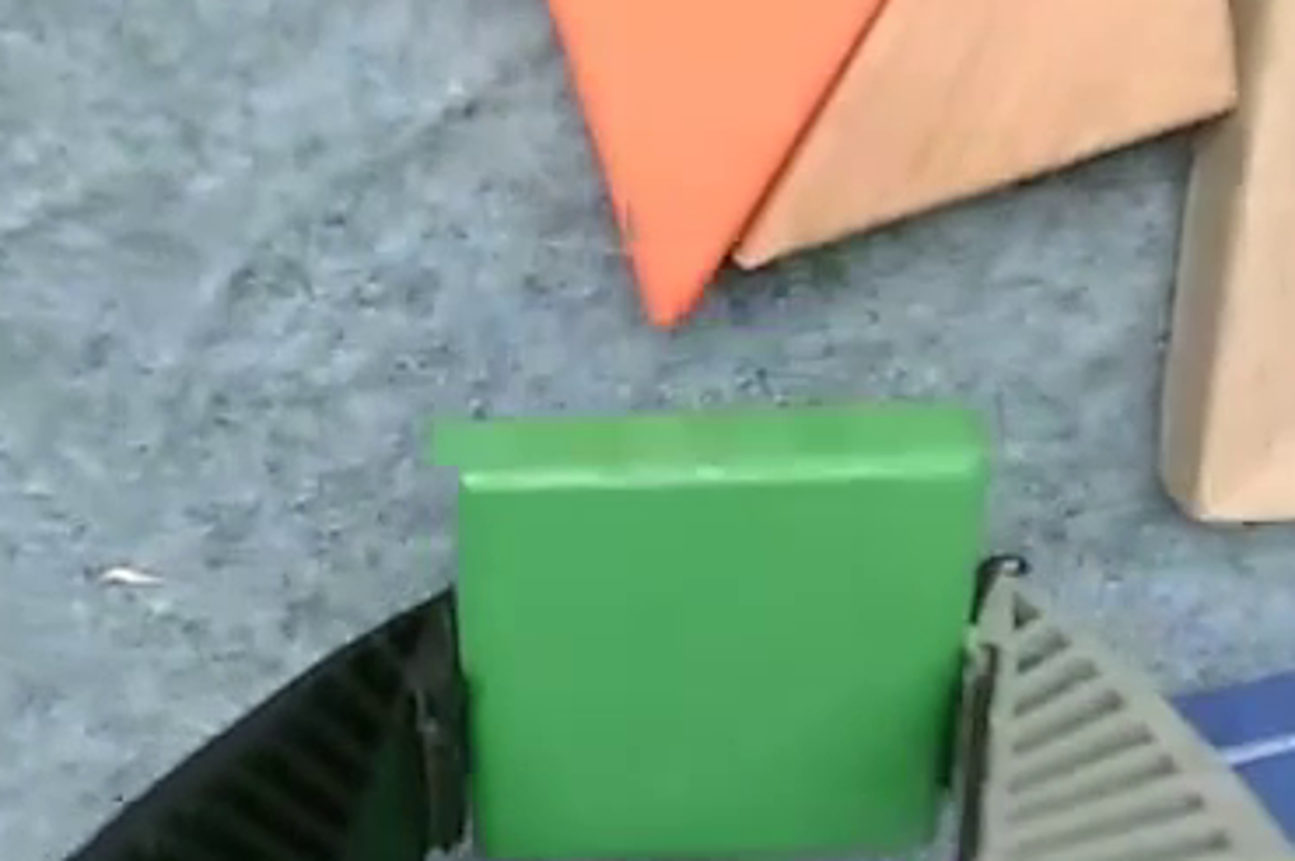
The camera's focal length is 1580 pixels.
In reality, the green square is 3.8 cm wide.
